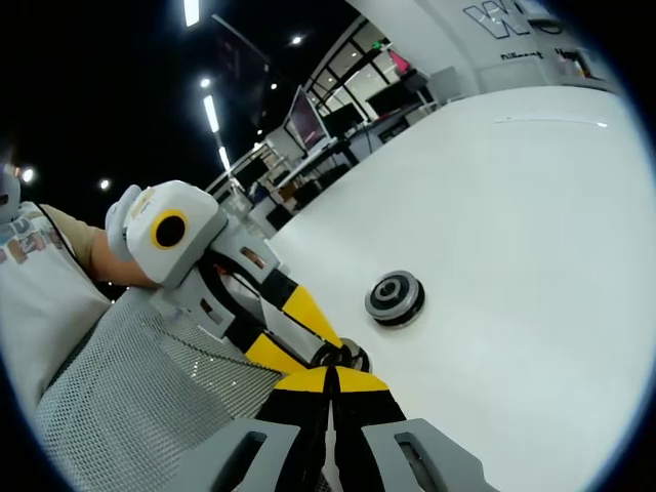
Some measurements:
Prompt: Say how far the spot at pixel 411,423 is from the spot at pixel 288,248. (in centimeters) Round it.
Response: Roughly 40 centimeters.

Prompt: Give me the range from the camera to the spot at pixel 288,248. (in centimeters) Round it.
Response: It's 43 centimeters away.

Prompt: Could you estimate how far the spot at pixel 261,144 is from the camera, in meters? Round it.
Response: It's roughly 4.17 meters from the lens.

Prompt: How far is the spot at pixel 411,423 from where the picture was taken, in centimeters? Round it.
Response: Looks like 5 centimeters.

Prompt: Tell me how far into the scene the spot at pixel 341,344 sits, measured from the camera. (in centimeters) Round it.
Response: Close to 13 centimeters.

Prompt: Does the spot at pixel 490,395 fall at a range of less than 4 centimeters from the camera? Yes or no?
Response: No

